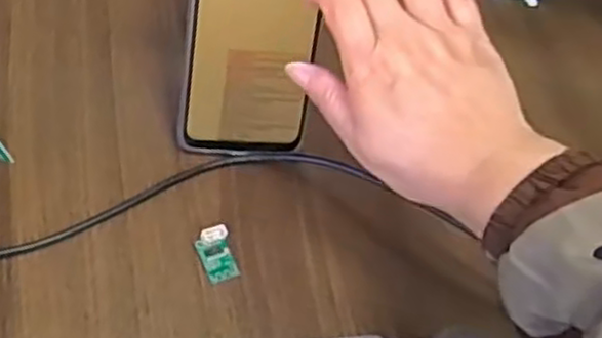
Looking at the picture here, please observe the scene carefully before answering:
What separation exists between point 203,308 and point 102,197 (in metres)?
0.09

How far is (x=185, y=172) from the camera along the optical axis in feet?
1.45

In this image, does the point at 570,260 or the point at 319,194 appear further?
the point at 319,194

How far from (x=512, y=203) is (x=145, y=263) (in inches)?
7.33

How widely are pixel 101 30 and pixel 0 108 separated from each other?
92 mm

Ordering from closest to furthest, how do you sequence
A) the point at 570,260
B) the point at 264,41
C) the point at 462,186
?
the point at 570,260 → the point at 462,186 → the point at 264,41

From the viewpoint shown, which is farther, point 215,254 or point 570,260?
point 215,254

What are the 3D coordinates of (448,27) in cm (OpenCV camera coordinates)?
(6.8, -6.7, 36.8)

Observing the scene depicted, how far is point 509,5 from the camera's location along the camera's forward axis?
1.993 feet

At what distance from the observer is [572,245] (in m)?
0.30

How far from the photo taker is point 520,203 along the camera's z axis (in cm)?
32.6

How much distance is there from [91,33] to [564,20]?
1.146 feet

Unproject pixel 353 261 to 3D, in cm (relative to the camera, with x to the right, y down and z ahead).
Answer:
(2.8, 5.1, 43.8)

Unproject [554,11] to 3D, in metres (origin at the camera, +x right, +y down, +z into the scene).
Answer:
(0.187, -0.120, 0.602)

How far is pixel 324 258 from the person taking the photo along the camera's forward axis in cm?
43.5

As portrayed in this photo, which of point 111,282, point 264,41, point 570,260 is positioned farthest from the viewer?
point 264,41

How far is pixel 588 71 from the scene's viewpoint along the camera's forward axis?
22.29 inches

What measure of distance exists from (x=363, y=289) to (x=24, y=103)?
226mm

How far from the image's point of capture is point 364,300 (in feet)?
1.39

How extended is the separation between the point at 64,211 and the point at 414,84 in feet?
0.65

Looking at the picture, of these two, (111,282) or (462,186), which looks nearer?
(462,186)

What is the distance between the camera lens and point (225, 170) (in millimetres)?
448

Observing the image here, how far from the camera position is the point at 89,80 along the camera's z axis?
46.3 cm
